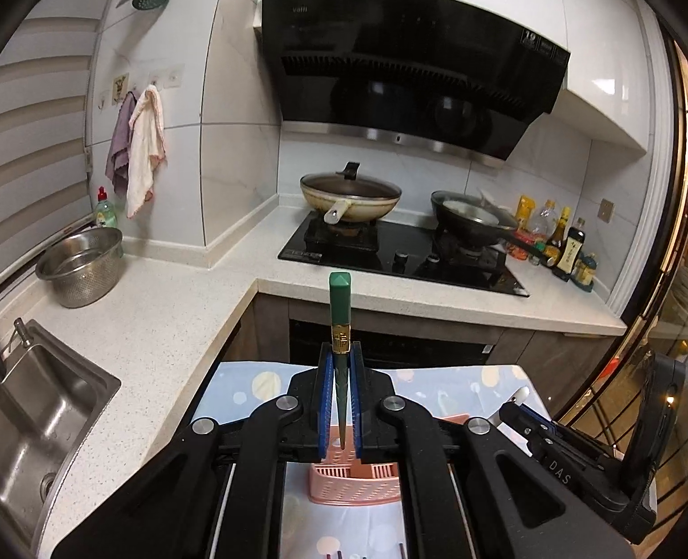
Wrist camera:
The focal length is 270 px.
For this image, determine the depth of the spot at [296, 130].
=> Somewhere near 93.6 cm.
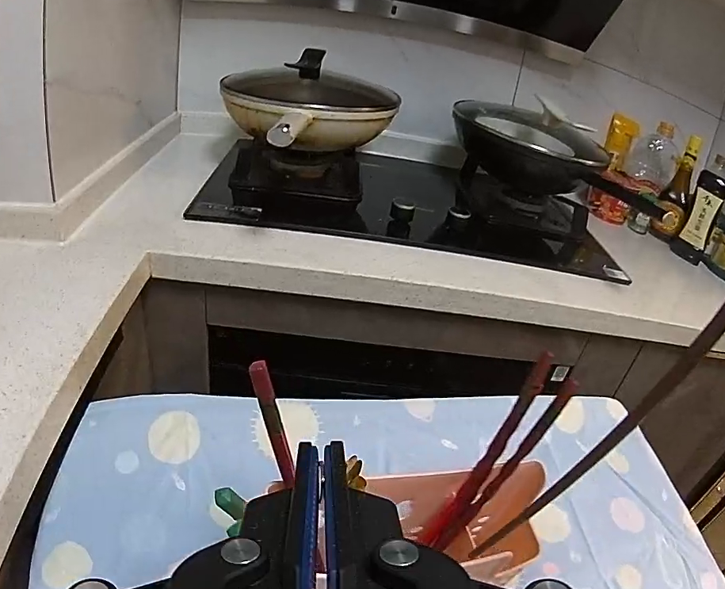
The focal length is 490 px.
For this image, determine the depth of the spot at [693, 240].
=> Somewhere near 95.4 cm.
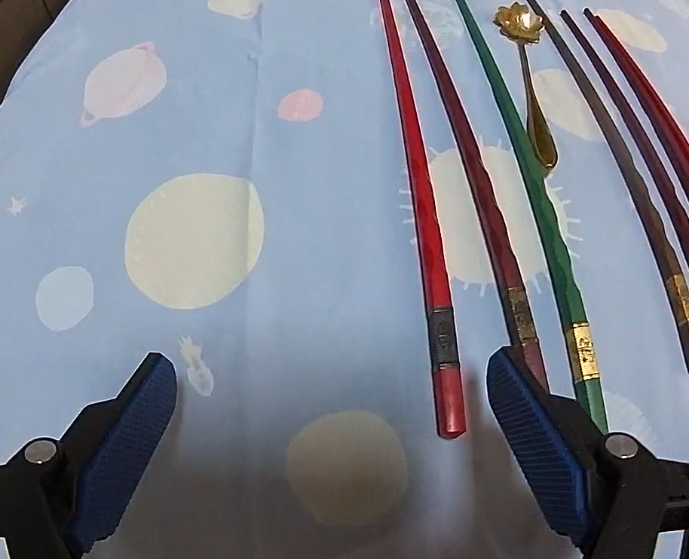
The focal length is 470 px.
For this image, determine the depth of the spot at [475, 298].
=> Somewhere near 14.7 cm.
